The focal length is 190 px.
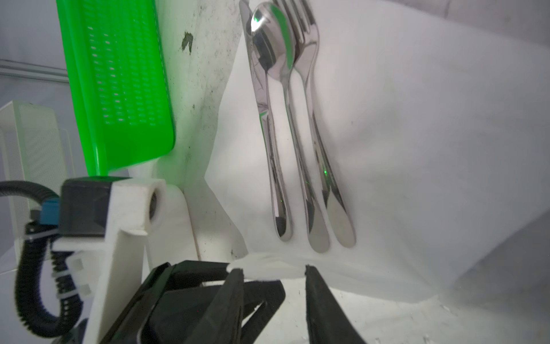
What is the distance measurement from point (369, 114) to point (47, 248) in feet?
0.67

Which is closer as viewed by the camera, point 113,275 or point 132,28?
point 113,275

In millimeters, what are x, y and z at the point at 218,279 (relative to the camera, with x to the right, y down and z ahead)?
(-41, 82, 149)

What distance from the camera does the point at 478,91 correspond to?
3.05 inches

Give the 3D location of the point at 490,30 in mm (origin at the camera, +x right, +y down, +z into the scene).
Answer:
(84, -49, 74)

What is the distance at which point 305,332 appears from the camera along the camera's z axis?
0.16m

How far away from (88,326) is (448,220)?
0.616ft

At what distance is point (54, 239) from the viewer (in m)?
0.12

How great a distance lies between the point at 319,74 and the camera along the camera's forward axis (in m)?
0.12

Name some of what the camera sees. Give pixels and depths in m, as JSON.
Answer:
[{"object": "paper napkin", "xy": [402, 134], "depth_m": 0.097}, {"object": "utensils", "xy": [297, 149], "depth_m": 0.141}]

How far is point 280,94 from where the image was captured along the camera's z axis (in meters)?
0.15

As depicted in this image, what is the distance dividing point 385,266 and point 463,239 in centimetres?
3.9

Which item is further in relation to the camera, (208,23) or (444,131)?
(208,23)

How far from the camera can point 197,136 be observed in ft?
0.82

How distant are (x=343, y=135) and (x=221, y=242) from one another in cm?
19.3

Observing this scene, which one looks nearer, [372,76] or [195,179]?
[372,76]

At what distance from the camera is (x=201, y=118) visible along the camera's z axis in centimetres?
23.8

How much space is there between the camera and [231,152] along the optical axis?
19.7 cm
